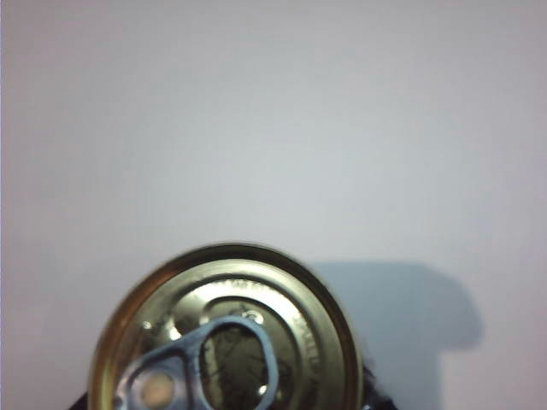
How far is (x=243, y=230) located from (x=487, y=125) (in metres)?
0.105

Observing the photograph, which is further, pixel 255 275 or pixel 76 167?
pixel 76 167

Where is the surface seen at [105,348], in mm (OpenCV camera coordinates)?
(-35, 30, 80)

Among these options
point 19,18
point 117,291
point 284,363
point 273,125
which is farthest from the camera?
point 19,18

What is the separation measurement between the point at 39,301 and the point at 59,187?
2.00 inches

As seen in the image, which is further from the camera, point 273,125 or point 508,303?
point 273,125

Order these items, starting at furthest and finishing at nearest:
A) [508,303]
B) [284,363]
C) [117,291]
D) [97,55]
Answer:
1. [97,55]
2. [117,291]
3. [508,303]
4. [284,363]

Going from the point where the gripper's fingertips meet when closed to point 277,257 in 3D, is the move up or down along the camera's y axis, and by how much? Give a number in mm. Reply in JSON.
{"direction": "up", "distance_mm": 25}

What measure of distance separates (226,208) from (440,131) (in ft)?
0.302

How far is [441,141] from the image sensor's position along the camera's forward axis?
0.155 metres

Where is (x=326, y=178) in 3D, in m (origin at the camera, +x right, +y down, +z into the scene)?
(0.019, -0.010, 0.157)

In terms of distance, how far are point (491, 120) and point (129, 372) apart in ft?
0.505

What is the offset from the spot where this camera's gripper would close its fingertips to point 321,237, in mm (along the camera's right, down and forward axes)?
(25, -25, 51)

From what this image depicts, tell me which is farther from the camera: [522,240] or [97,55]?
[97,55]

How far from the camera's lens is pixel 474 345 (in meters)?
0.124

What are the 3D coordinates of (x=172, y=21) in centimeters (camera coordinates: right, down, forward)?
(-5.7, -9.7, 20.9)

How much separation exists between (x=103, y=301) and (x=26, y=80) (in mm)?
137

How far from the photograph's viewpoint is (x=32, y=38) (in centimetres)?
22.2

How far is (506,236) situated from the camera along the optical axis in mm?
137

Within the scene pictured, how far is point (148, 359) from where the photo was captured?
79 millimetres

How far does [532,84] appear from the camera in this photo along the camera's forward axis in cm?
15.9

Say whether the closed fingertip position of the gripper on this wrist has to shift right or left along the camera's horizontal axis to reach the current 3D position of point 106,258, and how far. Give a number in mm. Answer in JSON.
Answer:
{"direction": "left", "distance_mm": 61}

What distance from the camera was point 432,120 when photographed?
0.525ft

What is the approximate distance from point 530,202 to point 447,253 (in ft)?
0.118

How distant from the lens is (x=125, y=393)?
0.079m

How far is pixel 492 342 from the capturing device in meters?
0.124

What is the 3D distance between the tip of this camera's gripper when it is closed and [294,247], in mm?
57
